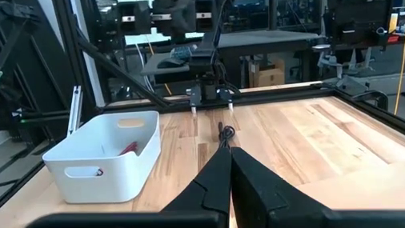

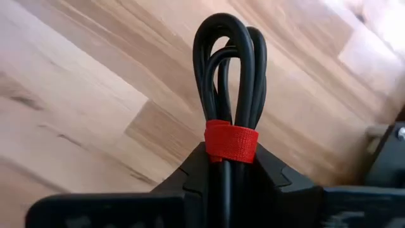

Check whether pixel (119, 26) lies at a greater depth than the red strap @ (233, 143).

yes

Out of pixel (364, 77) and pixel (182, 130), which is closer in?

pixel (182, 130)

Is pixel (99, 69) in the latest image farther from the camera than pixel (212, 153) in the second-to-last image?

no

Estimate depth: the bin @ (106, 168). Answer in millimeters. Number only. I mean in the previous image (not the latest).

375

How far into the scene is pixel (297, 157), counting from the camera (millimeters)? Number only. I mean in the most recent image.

194

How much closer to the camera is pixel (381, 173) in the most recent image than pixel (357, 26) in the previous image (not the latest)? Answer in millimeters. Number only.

2015

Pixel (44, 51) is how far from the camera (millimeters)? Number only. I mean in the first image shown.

2519

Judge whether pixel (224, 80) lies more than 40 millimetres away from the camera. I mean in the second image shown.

yes

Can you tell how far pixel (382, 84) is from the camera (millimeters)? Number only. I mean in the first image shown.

3503

